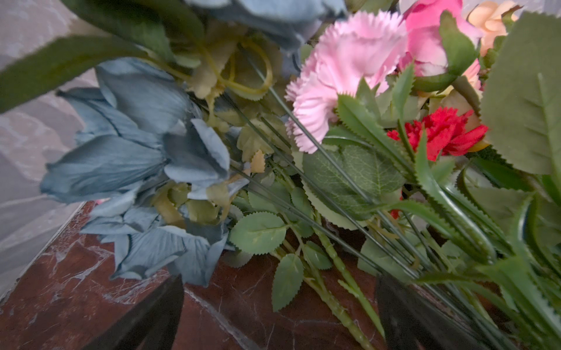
- If I tell the robot to shift its gripper leftward in the camera frame, will that help it reach the red flower near (443, 124)?
- No.
- Which way, right or left, should you tell someone standing behind the camera and facing the same way to turn so the red flower near (443, 124) is straight ahead?
- Right.
